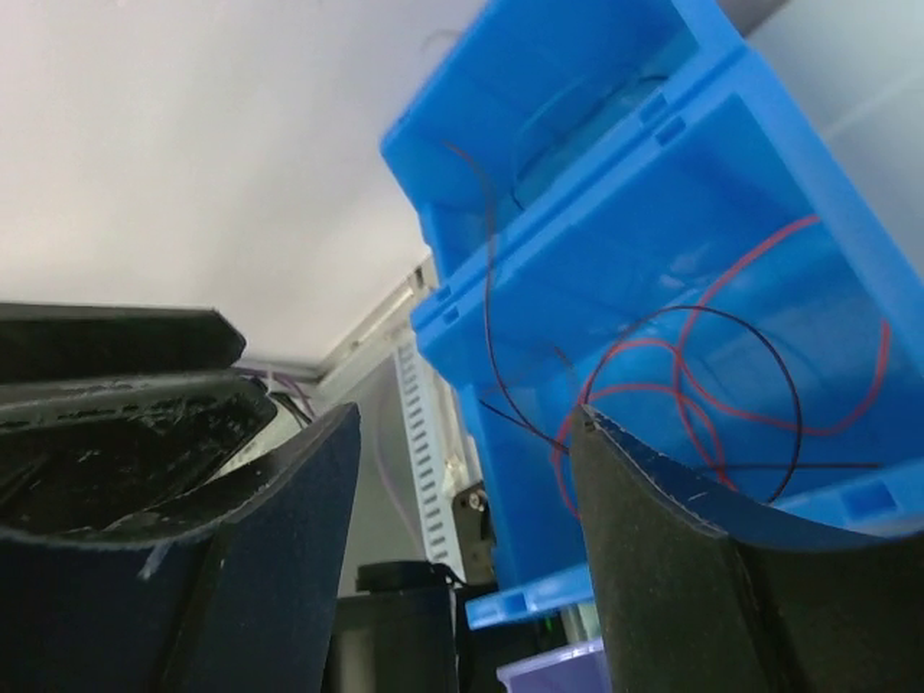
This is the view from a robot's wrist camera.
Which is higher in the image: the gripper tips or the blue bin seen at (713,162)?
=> In the image, the blue bin seen at (713,162) appears higher than the gripper tips.
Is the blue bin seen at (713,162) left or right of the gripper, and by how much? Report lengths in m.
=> Looks like 0.099m right.
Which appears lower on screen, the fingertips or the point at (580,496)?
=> The point at (580,496) is lower in the photo.
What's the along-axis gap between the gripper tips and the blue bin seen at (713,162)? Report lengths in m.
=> 0.117m in the pointing direction.
